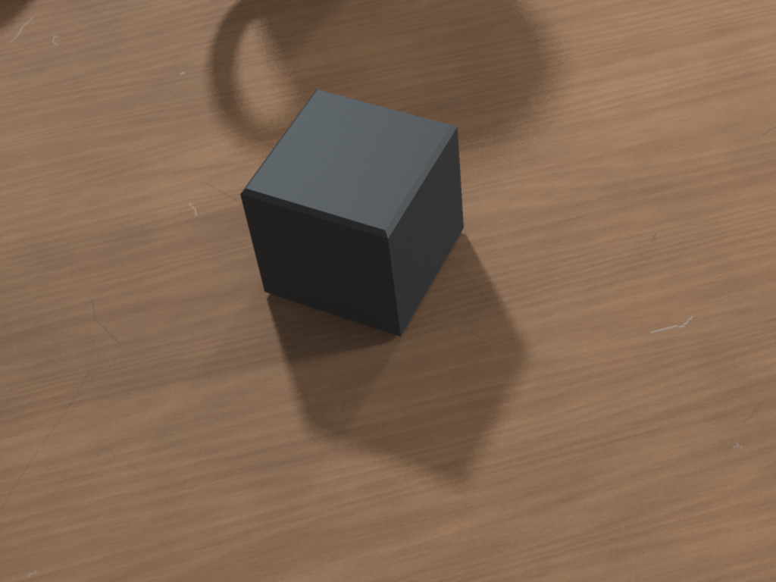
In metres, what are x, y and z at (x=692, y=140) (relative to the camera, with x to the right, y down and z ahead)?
(0.103, -0.051, 0.448)

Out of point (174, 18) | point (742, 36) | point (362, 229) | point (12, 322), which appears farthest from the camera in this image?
point (174, 18)

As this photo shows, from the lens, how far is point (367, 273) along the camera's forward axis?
0.39m

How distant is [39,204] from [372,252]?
14.1 centimetres

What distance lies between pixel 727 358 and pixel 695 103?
0.11m

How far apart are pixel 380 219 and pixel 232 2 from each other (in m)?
0.18

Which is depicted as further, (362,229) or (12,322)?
(12,322)

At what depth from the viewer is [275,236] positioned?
39.3 centimetres

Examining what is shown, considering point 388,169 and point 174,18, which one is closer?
point 388,169

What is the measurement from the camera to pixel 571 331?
401 mm

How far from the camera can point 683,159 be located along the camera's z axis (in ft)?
1.45

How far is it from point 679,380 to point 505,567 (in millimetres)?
79

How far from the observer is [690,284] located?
409 millimetres

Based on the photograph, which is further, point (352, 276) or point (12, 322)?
point (12, 322)

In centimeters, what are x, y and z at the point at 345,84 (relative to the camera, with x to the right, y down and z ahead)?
(-1.6, -7.5, 48.1)

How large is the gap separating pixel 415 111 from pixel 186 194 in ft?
0.28

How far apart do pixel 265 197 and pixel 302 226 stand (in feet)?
0.04

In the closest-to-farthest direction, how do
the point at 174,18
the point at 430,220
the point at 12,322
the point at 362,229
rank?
the point at 362,229 → the point at 430,220 → the point at 12,322 → the point at 174,18

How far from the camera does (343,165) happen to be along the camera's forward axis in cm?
38.7

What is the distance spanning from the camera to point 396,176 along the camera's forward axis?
0.38 meters

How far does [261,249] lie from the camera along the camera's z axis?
40.2 cm

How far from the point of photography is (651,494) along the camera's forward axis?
36.4cm

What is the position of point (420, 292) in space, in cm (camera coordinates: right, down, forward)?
(1.0, 0.1, 40.8)
